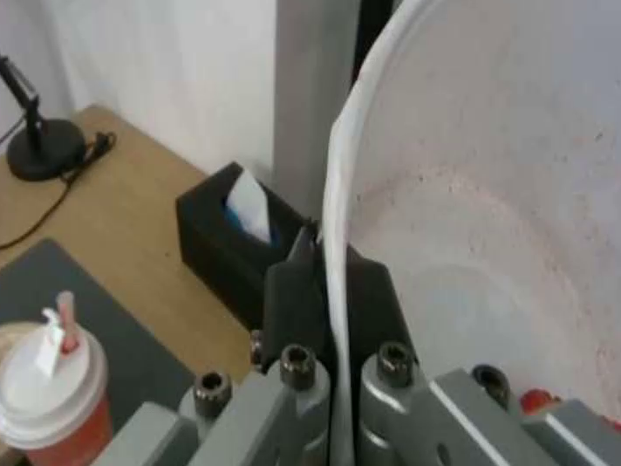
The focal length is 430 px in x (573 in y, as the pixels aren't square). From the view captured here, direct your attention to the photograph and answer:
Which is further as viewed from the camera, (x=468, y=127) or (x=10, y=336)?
(x=10, y=336)

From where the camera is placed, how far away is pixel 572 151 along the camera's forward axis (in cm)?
20.0

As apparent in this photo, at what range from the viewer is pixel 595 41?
178mm

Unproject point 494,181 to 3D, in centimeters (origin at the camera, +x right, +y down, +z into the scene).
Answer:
(8.7, -1.8, 20.9)

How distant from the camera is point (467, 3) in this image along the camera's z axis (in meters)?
0.161

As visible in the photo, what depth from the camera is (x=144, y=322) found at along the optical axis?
621 mm

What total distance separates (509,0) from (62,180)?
0.839 metres

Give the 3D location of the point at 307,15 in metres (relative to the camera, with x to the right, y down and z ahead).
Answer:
(-0.006, -0.257, 0.679)

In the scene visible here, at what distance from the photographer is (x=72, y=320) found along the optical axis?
346 millimetres

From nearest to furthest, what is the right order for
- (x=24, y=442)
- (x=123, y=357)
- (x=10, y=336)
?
(x=24, y=442) → (x=10, y=336) → (x=123, y=357)

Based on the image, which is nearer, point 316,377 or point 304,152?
point 316,377

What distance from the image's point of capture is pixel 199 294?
2.180 feet

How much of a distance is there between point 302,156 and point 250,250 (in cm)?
25.9

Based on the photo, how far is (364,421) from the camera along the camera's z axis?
94 mm

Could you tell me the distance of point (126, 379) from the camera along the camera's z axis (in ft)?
1.834

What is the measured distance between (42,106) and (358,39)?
88.9cm

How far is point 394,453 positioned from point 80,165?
87.6cm

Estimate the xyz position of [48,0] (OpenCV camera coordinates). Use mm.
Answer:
(-620, -413, 972)

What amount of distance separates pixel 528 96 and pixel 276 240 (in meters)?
0.454

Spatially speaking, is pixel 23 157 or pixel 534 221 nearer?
pixel 534 221

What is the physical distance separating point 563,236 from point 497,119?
0.056m

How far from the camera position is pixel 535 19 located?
0.570ft

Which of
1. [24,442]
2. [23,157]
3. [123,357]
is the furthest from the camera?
[23,157]
